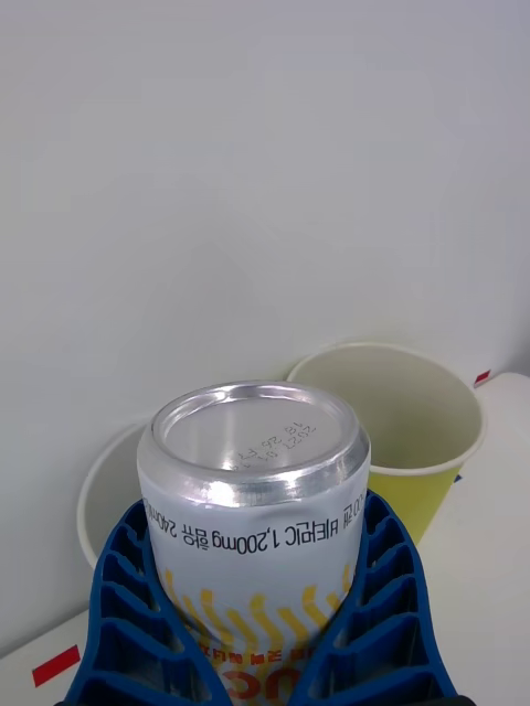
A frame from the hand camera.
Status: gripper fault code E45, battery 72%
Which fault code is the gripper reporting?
The gripper is reporting fault code E45.
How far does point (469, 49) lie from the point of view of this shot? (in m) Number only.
0.453
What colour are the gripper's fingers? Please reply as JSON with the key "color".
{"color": "blue"}
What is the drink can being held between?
The can is held between the two fingers of the gripper.
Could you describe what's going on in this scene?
A gripper with ribbed fingers is holding an upside-down drink can with Korean text on it. Behind it are a yellow-green cup-shaped container and another pale round-rimmed one, partly hidden, on a white surface. A plain, pale wall fills the background.
